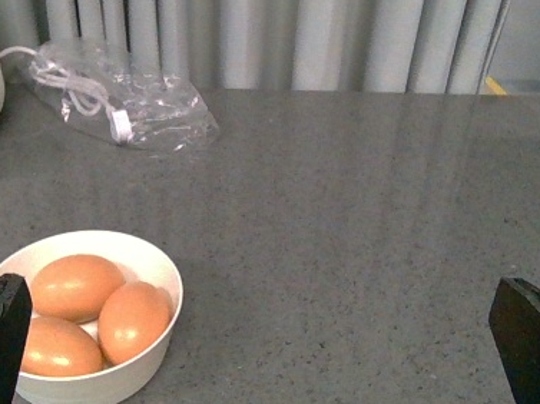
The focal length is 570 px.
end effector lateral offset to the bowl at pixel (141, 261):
left 50 mm
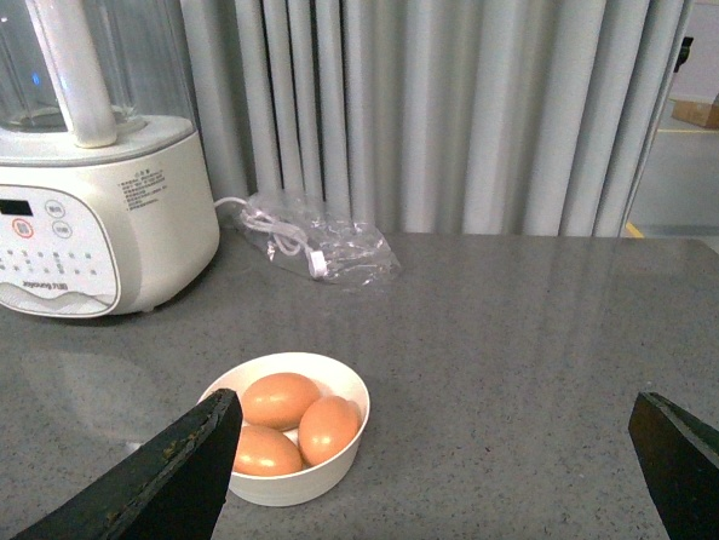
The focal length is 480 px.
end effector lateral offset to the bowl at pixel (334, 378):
left 50 mm
